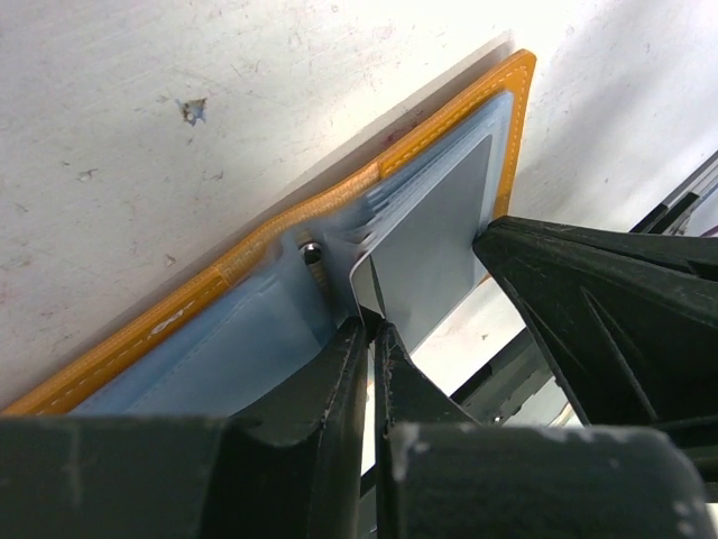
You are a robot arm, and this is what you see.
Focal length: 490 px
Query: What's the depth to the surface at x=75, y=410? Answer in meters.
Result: About 0.103 meters.
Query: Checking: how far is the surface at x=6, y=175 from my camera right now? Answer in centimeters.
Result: About 7.4 centimeters.
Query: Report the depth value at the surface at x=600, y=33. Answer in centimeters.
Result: About 16.4 centimeters.
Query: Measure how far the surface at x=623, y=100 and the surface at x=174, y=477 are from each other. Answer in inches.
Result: About 9.3 inches.
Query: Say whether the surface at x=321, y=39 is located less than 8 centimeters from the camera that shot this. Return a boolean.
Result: False
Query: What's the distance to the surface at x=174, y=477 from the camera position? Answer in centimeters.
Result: About 3.1 centimeters.
